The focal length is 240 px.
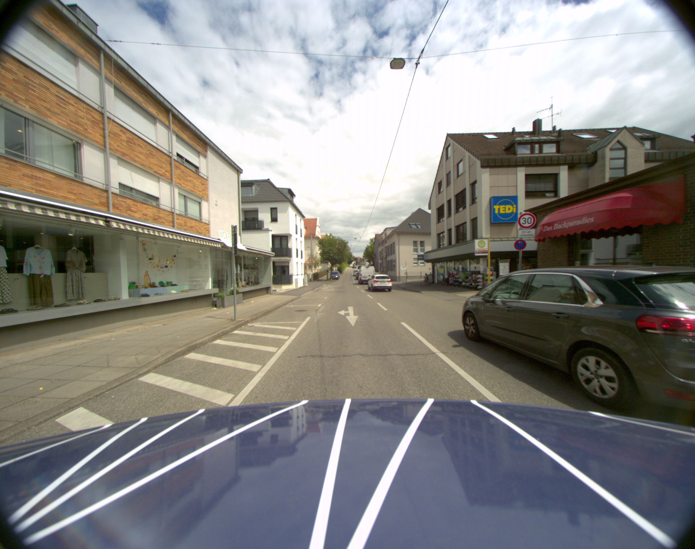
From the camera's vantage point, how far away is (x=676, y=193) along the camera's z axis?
5787mm

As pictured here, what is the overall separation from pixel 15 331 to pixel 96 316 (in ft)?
4.89

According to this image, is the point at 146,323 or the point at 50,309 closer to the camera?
the point at 50,309

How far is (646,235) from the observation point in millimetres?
6513

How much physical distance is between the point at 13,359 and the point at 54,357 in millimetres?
642

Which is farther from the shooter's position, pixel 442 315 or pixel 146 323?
pixel 442 315

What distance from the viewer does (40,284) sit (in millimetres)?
5752

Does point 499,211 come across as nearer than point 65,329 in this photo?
No

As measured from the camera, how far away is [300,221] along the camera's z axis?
3236 centimetres

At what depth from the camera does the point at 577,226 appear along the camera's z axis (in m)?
7.37

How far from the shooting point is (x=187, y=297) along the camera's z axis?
9568 millimetres

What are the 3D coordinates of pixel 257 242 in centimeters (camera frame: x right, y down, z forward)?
(-981, -367, 2605)

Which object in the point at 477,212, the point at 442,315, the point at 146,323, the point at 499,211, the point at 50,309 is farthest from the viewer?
the point at 477,212

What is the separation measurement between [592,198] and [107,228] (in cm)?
1398

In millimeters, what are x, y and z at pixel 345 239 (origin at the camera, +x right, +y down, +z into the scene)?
(-663, -6755, 44199)

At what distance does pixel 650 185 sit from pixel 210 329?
12860 millimetres

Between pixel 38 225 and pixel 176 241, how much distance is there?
11.3 ft

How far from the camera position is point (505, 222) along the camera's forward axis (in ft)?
61.8

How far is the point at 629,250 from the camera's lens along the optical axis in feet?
31.4

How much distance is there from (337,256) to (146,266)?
35963 millimetres

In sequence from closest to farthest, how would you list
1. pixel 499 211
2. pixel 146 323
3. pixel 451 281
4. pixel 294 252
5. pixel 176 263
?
pixel 146 323 < pixel 176 263 < pixel 499 211 < pixel 451 281 < pixel 294 252

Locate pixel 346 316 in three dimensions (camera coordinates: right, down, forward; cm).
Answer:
(-9, 162, 1005)

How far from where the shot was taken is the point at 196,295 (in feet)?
33.2
